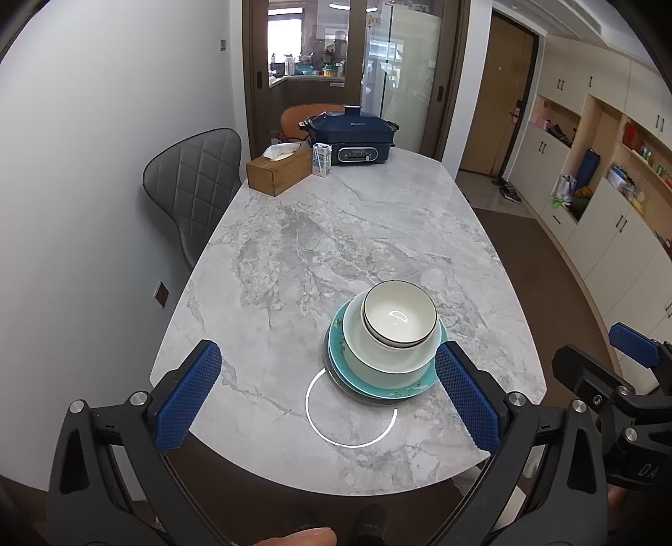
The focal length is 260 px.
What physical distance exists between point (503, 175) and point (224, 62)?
13.146ft

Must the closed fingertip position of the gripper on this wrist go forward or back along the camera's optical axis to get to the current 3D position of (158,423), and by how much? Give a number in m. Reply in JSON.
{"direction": "back", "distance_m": 0.070}

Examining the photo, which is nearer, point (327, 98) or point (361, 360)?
point (361, 360)

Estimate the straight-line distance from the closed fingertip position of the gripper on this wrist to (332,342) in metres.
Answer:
0.343

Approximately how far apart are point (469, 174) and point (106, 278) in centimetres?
402.0

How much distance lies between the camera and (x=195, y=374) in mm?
90

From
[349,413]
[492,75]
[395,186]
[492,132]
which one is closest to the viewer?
[349,413]

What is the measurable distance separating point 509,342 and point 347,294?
1.402 ft

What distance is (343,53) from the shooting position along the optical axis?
1.536 m

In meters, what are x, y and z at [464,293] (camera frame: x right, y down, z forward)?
(0.352, 0.066, 0.600)

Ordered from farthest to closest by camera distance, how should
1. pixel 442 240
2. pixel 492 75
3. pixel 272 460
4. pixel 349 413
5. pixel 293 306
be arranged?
1. pixel 492 75
2. pixel 442 240
3. pixel 293 306
4. pixel 349 413
5. pixel 272 460

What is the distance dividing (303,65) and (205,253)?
1.972 metres

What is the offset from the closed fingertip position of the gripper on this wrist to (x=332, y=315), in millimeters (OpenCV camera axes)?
(8, 66, 418)

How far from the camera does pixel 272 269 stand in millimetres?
631

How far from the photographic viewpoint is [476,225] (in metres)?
0.812

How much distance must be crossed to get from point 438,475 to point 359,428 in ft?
0.593

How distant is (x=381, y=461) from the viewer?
34.6cm

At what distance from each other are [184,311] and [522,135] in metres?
4.301

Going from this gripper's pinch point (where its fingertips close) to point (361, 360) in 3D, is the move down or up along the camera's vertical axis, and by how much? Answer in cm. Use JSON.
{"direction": "down", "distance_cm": 11.3}

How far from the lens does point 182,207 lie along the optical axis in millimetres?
976

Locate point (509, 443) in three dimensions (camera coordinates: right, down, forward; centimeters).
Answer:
(5.4, 5.2, 4.9)

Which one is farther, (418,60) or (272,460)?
(418,60)

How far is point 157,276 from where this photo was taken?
3.512 feet

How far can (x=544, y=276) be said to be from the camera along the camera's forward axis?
1.878 meters

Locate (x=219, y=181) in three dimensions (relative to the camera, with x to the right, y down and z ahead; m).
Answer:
(-0.507, -0.404, 1.090)

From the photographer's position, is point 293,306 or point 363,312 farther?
point 293,306

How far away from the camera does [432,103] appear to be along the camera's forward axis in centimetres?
181.7
